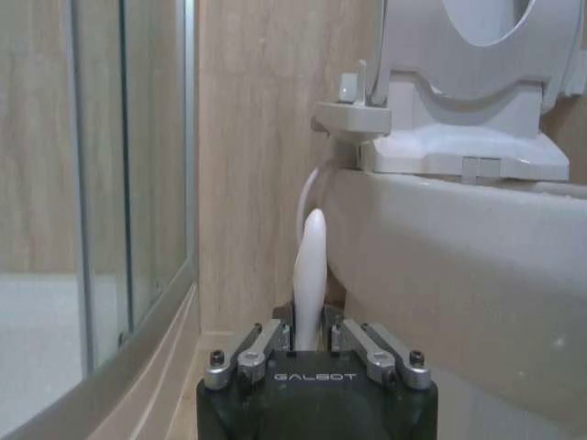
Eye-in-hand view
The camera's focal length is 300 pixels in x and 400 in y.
Question: Quick one: depth of the point at 327,74?
Answer: Approximately 0.855 metres.

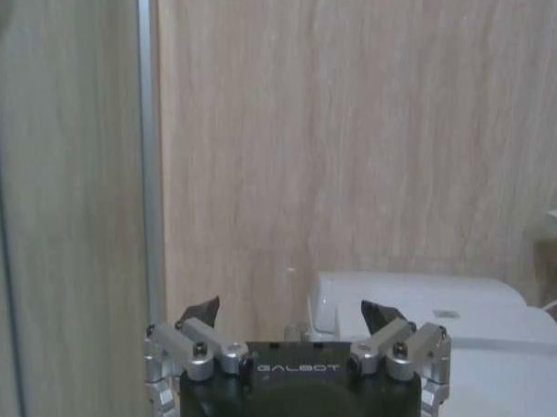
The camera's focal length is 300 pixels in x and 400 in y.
Question: Quick one: depth of the point at 271,116?
Answer: Approximately 0.705 metres.

